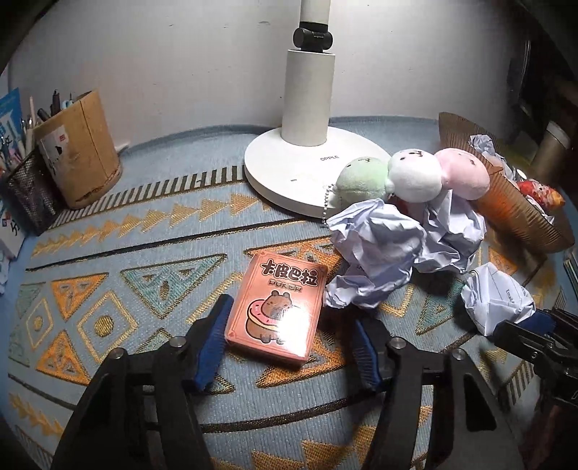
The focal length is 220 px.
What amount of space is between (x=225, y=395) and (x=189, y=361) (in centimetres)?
4.7

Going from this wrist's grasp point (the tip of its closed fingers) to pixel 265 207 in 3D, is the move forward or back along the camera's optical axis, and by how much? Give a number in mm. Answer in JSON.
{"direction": "forward", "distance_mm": 49}

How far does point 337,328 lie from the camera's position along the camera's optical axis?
120 millimetres

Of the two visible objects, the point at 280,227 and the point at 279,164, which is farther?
the point at 279,164

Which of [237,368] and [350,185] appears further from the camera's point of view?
[350,185]

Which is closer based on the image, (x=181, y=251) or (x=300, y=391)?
(x=300, y=391)

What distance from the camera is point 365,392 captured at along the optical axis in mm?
95

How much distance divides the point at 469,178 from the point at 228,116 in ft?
0.879

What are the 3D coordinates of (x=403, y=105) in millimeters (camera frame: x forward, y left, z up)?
(269, -186, 217)

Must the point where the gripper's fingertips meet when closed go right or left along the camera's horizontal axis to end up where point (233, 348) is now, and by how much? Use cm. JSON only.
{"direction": "left", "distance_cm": 2.9}

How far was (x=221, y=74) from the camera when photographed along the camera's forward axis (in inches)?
7.87

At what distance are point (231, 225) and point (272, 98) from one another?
18.6cm

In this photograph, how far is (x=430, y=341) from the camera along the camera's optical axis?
0.111 meters

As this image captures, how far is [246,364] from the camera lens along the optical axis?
0.105 m

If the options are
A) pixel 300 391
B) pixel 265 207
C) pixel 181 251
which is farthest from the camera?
pixel 265 207

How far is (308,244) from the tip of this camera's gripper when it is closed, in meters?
0.046

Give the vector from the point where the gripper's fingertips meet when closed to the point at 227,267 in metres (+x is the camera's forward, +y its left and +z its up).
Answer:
(0.013, 0.039, 0.018)

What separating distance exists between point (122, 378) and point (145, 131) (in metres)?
0.292

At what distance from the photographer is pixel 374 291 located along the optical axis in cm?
9.3

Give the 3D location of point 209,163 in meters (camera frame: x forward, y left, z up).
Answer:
(0.220, 0.083, 0.084)

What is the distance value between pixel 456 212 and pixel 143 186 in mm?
277

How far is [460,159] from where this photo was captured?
101 mm

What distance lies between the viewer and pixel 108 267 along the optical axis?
13.6cm

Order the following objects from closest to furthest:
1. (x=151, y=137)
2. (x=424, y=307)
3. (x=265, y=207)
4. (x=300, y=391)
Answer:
(x=300, y=391) < (x=424, y=307) < (x=265, y=207) < (x=151, y=137)

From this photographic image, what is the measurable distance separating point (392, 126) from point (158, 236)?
348mm

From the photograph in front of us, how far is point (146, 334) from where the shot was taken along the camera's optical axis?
109 millimetres

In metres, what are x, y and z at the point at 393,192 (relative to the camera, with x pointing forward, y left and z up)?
(0.127, -0.068, 0.031)
